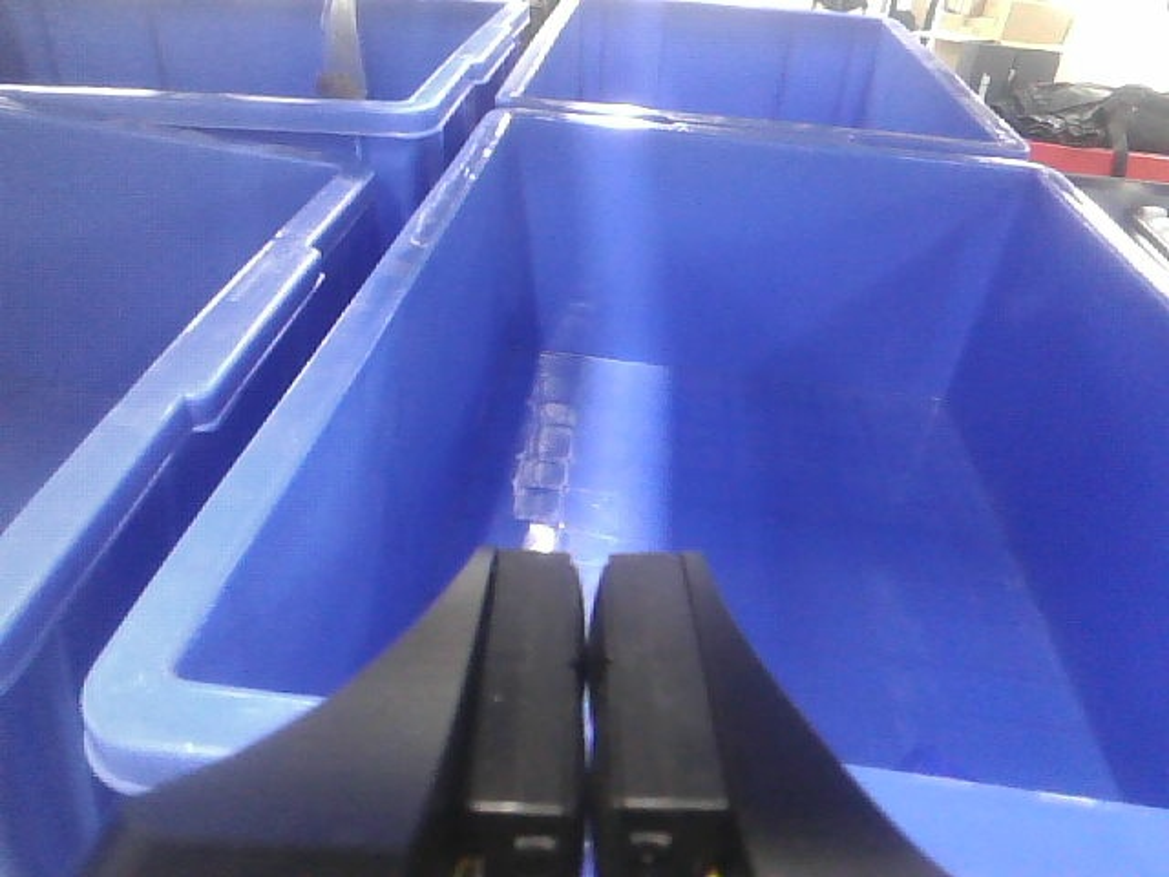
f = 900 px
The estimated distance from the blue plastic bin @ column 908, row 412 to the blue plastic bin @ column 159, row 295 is 0.472 meters.
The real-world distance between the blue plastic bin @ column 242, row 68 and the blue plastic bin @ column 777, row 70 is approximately 0.518 meters.
